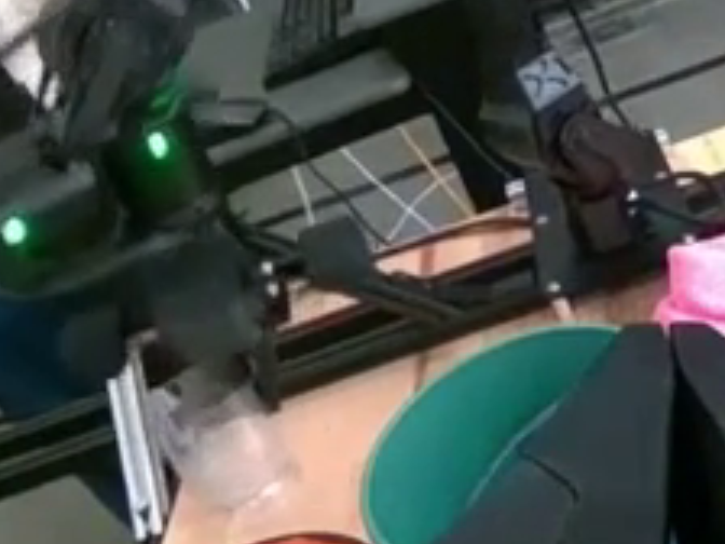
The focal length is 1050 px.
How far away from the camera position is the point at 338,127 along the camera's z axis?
1.223 meters

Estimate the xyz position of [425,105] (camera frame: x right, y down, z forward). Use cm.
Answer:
(7.6, -19.4, 122.8)

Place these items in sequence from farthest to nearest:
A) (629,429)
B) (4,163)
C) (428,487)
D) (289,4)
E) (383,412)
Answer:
(289,4) → (383,412) → (4,163) → (428,487) → (629,429)

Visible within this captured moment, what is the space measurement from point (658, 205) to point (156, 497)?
0.418m

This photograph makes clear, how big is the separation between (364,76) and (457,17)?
0.161 metres

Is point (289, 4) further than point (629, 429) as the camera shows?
Yes

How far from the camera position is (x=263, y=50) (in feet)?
4.824

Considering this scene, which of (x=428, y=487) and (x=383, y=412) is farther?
(x=383, y=412)

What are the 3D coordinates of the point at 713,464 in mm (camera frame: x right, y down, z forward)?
(27, 15, 80)

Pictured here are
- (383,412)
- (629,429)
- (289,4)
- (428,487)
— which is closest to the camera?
(629,429)

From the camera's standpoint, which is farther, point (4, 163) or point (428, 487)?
point (4, 163)

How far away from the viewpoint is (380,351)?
837mm

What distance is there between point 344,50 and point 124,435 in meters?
0.634

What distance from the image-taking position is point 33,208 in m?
0.561

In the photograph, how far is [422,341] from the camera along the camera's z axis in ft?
2.718

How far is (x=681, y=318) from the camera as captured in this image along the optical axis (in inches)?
26.61

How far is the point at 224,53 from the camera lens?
5.106 ft

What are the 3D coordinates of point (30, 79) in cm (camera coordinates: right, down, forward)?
(-22.8, -13.7, 79.2)

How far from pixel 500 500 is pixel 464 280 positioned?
800 millimetres

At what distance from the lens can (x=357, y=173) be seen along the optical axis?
3.131 metres

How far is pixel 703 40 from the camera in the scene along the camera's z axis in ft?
10.402

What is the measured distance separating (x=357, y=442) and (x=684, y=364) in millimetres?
690

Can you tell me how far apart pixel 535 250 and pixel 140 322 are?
0.332m
